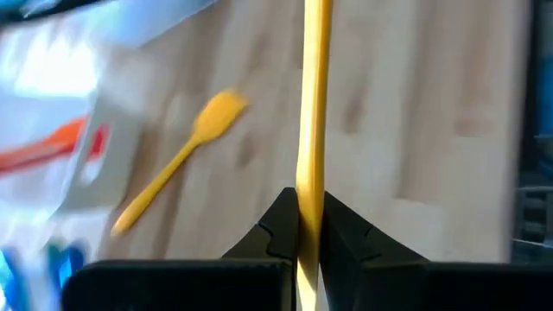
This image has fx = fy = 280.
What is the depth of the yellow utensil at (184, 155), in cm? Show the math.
Physical span ≈ 20.8 cm
Edge pixels: (119, 233), (236, 93)
Span in the image = √((236 - 119)² + (233 - 93)²) = 182 px
Depth = focal length · physical span / span in the image = 280 · 20.8 / 182 = 32.0 cm
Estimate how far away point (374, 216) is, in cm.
26.9
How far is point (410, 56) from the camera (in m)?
0.295
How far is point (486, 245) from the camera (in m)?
0.244
